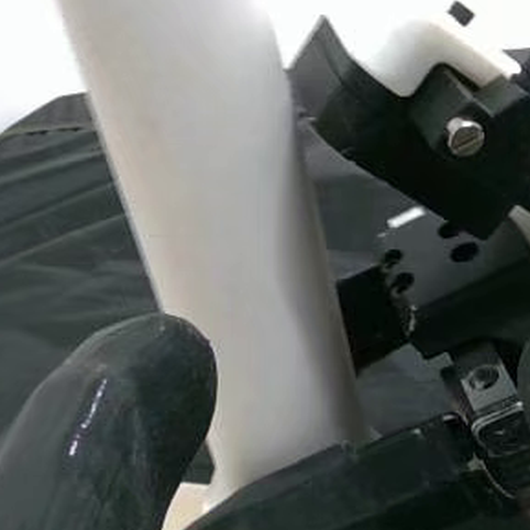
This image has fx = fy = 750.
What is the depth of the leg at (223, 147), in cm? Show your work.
True size ≈ 3.5 cm
Edges: (118, 182), (292, 126)
Apparent size = √((292 - 118)² + (182 - 126)²) = 183 px
Distance from the camera = focal length × true size / apparent size = 750 × 3.5 / 183 = 14.3 cm
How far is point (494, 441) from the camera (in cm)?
13.9
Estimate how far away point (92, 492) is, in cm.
6.4
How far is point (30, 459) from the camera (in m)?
0.065
